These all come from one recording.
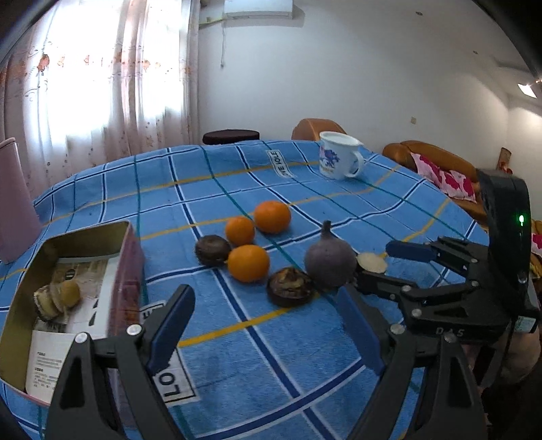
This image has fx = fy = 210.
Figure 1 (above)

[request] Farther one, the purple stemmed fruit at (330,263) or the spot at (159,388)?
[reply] purple stemmed fruit at (330,263)
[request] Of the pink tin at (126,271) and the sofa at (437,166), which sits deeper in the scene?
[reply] sofa
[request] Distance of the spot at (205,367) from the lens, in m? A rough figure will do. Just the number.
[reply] 0.12
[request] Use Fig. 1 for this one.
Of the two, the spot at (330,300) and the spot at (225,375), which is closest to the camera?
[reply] spot at (225,375)
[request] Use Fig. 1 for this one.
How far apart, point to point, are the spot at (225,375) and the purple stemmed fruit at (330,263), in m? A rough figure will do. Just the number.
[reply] 0.12
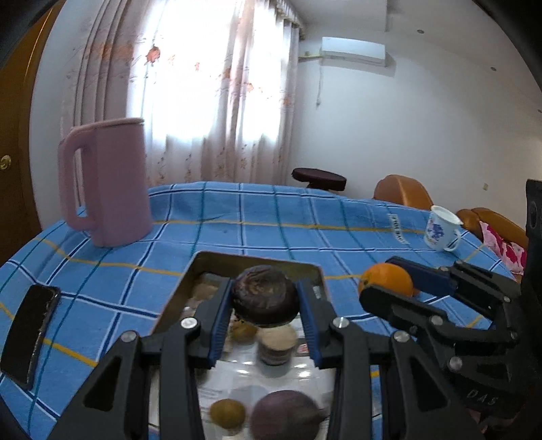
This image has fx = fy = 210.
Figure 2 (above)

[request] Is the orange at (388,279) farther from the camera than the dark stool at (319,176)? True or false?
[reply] False.
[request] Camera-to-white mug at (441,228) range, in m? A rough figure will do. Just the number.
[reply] 0.38
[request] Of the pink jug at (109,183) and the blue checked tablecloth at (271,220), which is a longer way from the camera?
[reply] blue checked tablecloth
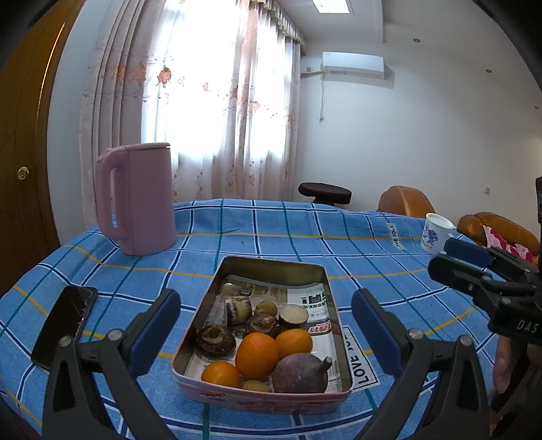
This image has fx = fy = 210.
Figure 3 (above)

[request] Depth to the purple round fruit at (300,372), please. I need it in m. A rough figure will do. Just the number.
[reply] 0.13
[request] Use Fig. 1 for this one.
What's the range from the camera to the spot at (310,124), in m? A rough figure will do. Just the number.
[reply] 1.36
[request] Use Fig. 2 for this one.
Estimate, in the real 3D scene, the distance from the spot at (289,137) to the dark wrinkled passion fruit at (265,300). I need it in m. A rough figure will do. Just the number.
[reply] 2.53
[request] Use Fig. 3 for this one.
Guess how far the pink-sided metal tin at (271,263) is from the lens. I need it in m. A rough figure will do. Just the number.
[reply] 0.30
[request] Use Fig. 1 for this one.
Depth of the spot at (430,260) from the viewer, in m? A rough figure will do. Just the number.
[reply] 0.16
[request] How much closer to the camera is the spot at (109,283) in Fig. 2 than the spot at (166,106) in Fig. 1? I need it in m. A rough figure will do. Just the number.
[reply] 1.36
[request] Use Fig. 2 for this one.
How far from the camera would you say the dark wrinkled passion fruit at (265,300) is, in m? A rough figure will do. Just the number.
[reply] 0.10
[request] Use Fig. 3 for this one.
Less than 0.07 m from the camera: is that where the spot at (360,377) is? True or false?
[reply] False.
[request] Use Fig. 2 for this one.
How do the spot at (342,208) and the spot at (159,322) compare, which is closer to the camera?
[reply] spot at (159,322)
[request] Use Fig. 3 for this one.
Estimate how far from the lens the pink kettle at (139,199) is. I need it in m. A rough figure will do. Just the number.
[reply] 0.33
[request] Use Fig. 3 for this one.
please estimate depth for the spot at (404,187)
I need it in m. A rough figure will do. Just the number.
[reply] 1.41
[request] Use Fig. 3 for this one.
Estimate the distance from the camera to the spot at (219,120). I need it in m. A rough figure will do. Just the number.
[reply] 1.27
